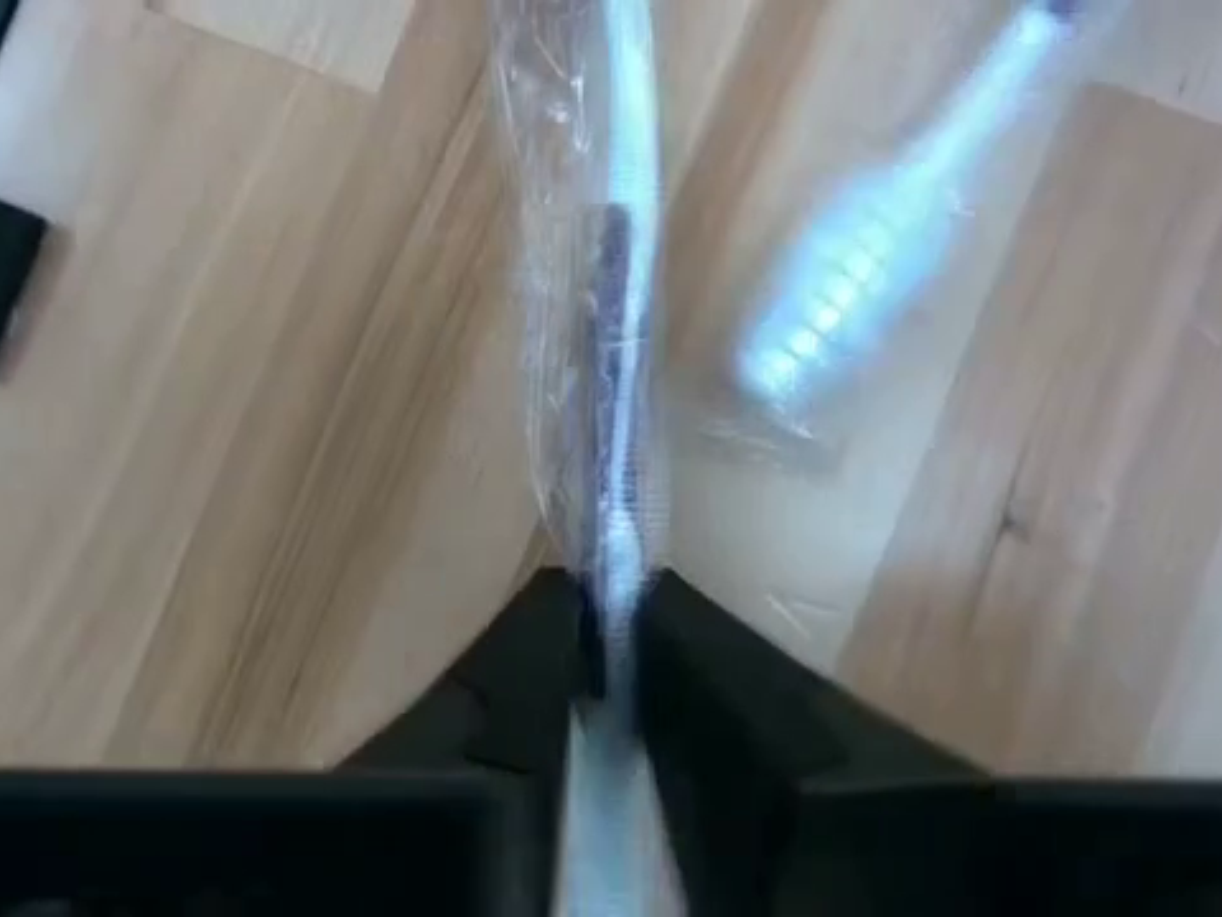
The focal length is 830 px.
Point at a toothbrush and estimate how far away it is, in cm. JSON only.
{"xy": [851, 271], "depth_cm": 8.6}
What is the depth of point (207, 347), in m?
0.091
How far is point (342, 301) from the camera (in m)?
0.090
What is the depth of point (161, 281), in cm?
9.1
